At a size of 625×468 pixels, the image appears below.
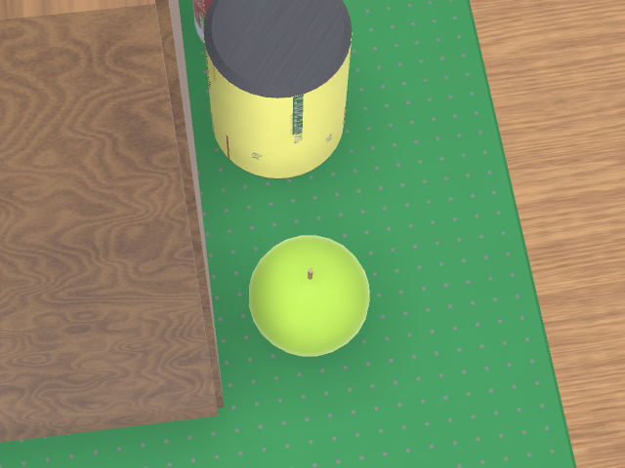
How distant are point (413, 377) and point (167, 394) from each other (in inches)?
5.45

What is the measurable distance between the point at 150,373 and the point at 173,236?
174 mm

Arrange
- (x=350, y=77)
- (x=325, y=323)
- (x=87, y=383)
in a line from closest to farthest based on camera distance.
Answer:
1. (x=87, y=383)
2. (x=325, y=323)
3. (x=350, y=77)

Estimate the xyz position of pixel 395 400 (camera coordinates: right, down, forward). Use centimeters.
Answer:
(4.4, 8.8, 81.0)

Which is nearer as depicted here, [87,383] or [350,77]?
[87,383]

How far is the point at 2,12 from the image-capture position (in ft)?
1.313

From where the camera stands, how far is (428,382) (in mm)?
814

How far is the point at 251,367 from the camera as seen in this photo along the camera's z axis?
0.815 m

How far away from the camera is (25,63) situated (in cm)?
42.3

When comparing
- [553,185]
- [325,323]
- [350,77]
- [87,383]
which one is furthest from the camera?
[553,185]

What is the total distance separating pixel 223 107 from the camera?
795 mm

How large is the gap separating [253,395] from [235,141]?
0.443 feet

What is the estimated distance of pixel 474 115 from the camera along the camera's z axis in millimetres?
871

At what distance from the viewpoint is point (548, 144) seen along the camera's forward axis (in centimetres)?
188.9

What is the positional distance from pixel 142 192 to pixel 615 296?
1370 mm

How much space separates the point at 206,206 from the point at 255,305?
0.087 m

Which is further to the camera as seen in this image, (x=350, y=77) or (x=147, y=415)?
(x=350, y=77)

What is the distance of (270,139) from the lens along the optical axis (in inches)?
31.57

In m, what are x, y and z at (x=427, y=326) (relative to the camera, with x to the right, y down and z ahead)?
(0.061, 0.049, 0.825)

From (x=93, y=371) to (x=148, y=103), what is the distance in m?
0.272

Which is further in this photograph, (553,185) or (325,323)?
(553,185)

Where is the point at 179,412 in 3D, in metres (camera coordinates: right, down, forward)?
(-0.068, 0.092, 0.789)

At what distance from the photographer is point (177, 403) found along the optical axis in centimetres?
77.1
